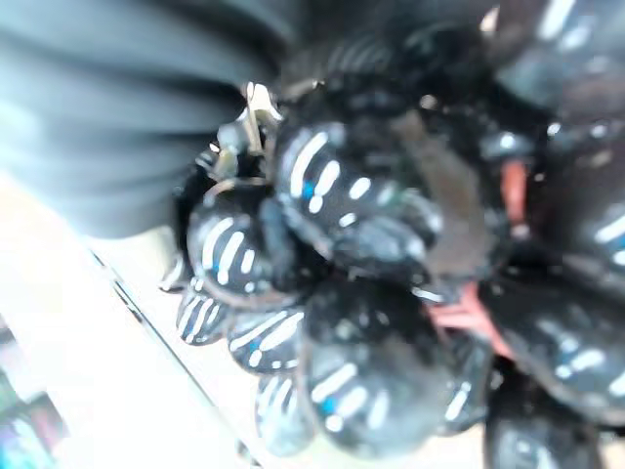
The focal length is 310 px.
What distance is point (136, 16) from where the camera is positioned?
0.037m

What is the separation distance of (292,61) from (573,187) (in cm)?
5.4

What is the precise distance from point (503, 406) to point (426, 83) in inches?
3.10

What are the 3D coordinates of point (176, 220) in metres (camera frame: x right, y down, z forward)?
(-0.033, -0.008, 0.083)

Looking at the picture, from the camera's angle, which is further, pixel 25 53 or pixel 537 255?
pixel 537 255

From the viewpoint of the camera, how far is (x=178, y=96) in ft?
0.164

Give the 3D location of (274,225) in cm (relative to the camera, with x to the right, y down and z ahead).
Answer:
(-0.5, -0.5, 6.9)

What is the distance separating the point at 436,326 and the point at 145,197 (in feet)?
0.215

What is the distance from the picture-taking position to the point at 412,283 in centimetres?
6.1

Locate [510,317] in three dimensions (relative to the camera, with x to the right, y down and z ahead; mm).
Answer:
(41, 13, 60)

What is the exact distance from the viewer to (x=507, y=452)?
0.070 metres

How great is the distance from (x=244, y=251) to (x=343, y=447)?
0.042 metres

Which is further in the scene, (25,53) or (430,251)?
(430,251)

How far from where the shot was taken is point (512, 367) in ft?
0.266

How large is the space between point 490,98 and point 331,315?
54 mm

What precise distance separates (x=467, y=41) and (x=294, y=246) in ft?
0.179

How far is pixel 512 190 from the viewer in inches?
2.45

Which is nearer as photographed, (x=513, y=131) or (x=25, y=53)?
(x=25, y=53)

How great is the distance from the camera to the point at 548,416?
66 mm

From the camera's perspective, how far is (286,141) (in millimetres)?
61

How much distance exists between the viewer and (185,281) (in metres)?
0.091
